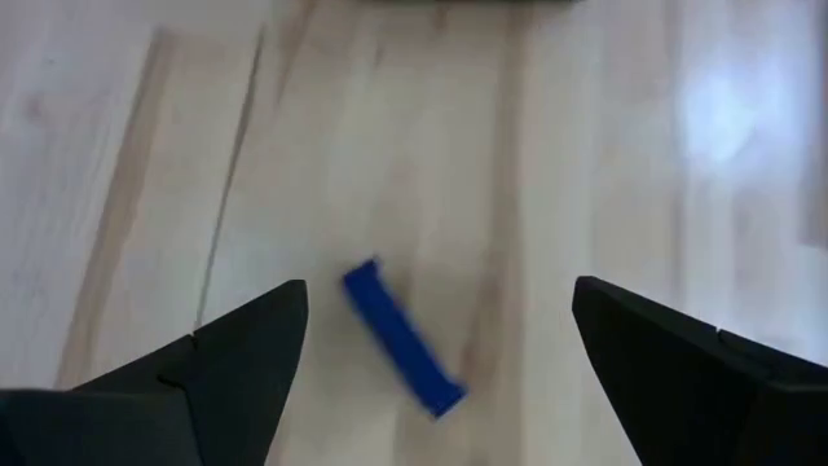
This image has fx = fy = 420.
The small blue block appears at a camera distance of 173 millimetres.
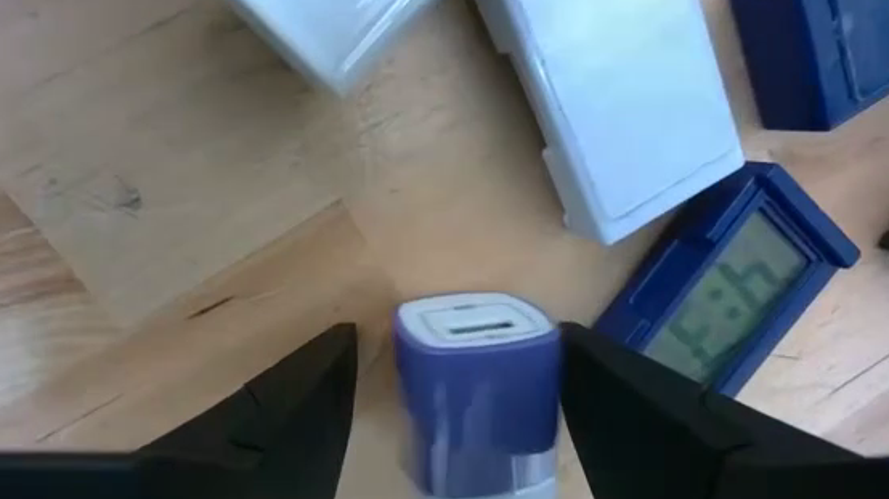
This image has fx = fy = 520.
The purple-and-white charger appears at a camera distance of 86 millimetres.
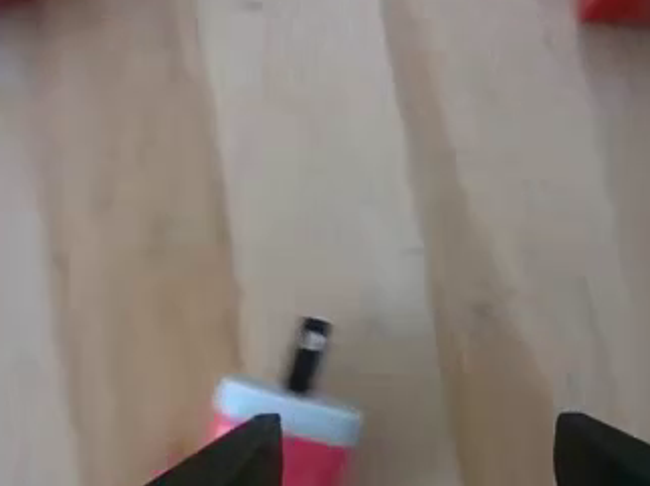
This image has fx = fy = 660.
The red charger near column 299, row 474 appears at a camera distance of 121 millimetres.
